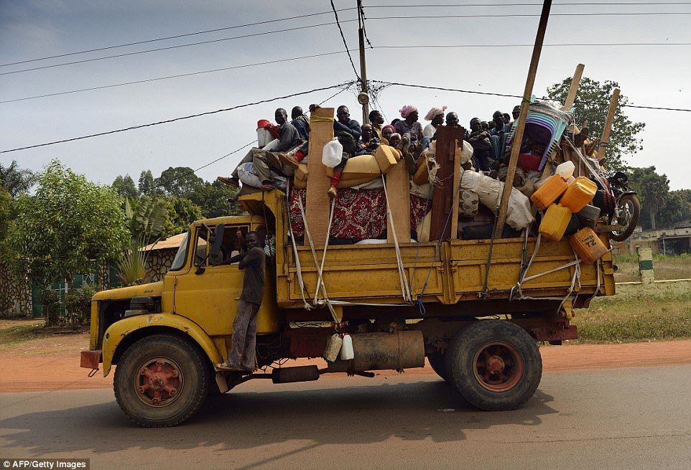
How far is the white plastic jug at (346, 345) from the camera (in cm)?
592.2
